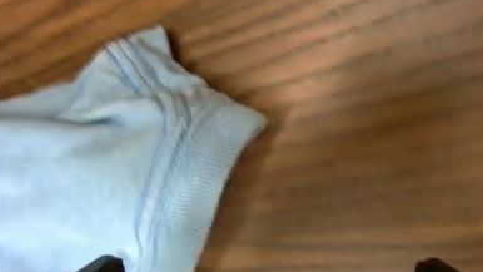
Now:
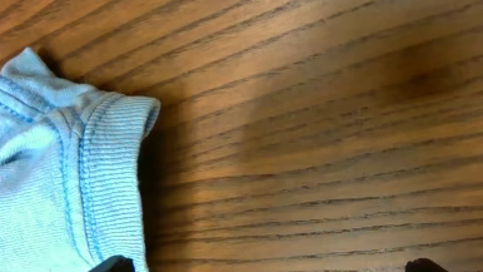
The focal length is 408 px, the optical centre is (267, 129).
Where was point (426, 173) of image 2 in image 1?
out of view
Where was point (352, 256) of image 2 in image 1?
out of view
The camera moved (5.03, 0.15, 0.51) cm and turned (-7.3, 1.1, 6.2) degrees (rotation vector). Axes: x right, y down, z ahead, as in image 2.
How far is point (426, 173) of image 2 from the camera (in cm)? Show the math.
Same point in image 1: out of view, so can't triangulate
Depth by eye ≈ 14.2 cm
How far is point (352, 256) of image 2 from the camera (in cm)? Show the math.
Same point in image 1: out of view, so can't triangulate
Depth by eye ≈ 15.6 cm
